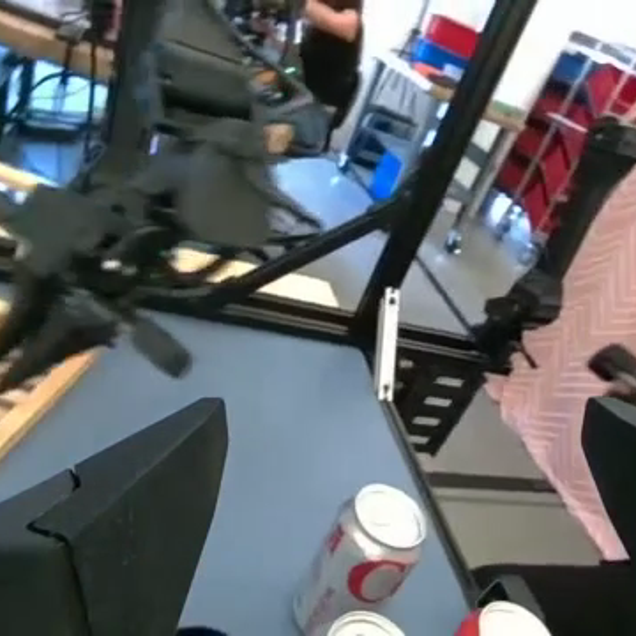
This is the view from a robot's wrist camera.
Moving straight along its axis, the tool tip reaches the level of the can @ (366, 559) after 174 millimetres.
